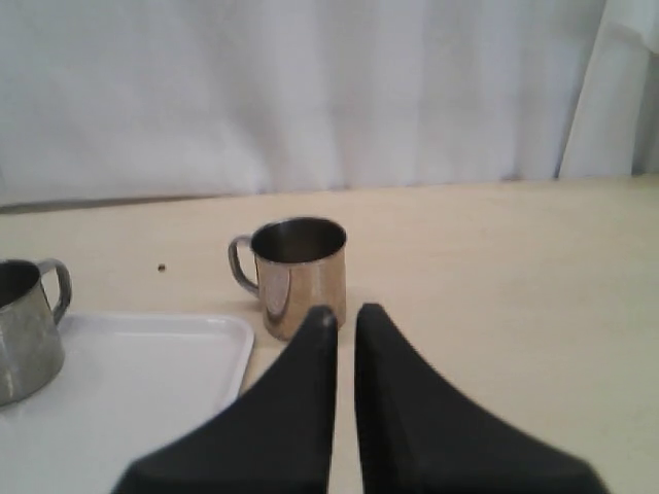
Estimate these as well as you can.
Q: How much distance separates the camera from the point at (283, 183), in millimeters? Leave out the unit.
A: 703
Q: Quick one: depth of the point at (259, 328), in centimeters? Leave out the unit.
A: 45.2
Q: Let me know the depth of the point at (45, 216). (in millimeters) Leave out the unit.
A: 675
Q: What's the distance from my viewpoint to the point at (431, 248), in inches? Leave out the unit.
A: 22.2
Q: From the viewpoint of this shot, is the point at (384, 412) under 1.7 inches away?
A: No
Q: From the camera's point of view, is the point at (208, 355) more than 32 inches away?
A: No
